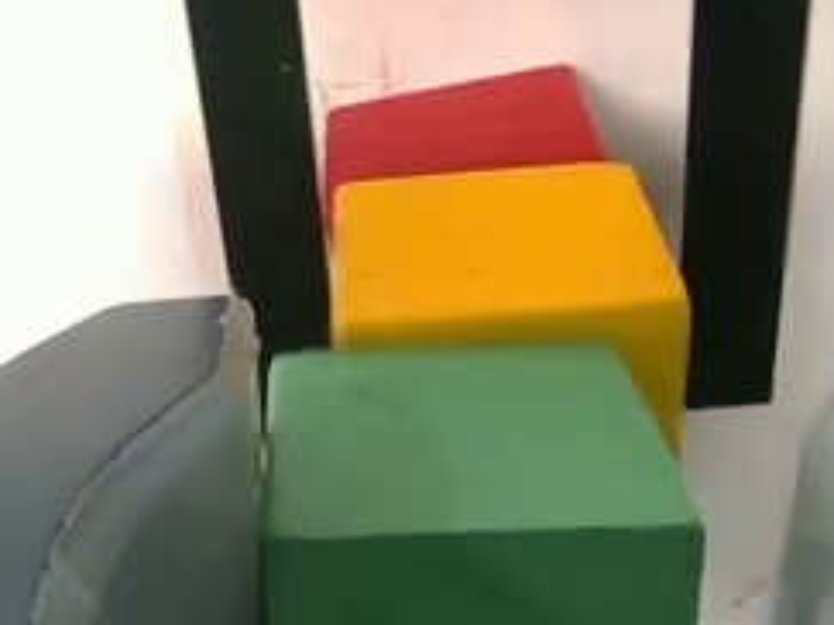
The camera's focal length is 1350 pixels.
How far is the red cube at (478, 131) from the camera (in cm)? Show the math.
True size ≈ 4.1 cm
Endpoints: (325, 165), (587, 107)
Size in pixels = √((587 - 325)² + (165 - 107)²) = 268 px
Distance from the camera = focal length · true size / size in pixels = 1350 · 4.1 / 268 = 20.7 cm
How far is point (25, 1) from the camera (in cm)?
21.6
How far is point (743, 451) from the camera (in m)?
0.256
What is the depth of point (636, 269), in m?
0.160
